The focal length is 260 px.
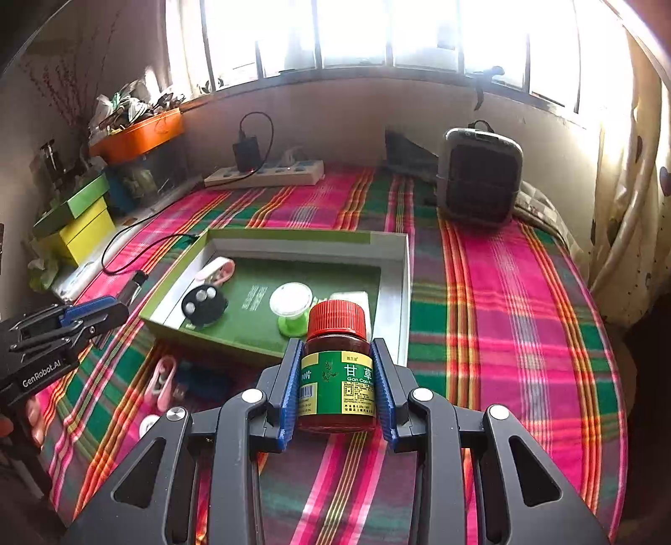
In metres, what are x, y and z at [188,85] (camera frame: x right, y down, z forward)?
(-0.382, -0.513, 0.446)

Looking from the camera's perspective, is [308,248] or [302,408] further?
[308,248]

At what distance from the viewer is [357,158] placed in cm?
49.1

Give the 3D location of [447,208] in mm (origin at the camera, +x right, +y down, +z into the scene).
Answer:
(155, -100, 319)

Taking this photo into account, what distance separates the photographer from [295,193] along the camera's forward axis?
1.389ft

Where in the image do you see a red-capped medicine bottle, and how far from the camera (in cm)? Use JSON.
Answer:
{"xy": [336, 369], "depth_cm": 9.3}

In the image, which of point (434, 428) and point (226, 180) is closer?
point (434, 428)

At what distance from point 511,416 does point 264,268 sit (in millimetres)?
262

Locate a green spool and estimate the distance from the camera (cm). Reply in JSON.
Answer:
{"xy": [291, 308], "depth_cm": 19.5}

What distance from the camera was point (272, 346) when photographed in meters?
0.207

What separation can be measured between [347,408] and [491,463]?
54 mm

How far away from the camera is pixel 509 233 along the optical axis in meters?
0.309

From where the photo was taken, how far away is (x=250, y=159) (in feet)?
1.497

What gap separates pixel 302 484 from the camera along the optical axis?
5.04 inches

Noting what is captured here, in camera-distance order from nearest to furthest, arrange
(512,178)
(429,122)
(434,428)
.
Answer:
(434,428) → (512,178) → (429,122)

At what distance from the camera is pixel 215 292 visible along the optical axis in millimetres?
234

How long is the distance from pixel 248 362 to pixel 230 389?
0.026 m

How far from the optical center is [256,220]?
1.183 ft

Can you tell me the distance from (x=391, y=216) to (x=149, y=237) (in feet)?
1.353

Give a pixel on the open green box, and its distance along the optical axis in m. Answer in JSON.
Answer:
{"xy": [390, 294], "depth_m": 0.238}

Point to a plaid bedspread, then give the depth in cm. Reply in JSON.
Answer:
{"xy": [503, 294], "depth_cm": 22.8}
